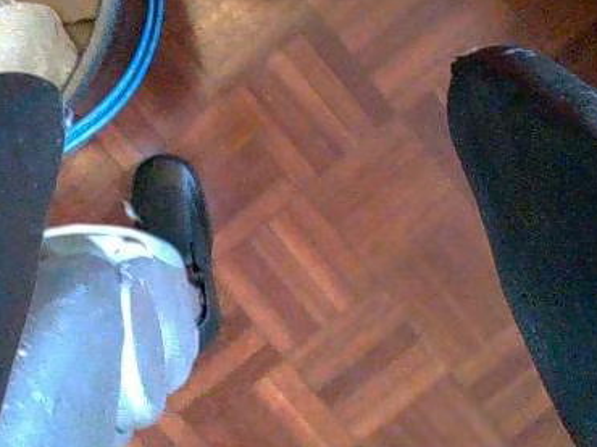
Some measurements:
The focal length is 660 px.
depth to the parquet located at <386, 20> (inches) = 26
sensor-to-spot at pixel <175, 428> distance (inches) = 29
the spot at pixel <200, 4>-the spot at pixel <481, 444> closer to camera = spot at pixel <200, 4>
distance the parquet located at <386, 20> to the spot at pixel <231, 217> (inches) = 10
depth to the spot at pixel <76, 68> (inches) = 13
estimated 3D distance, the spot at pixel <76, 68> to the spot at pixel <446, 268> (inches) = 19
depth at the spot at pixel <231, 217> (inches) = 27
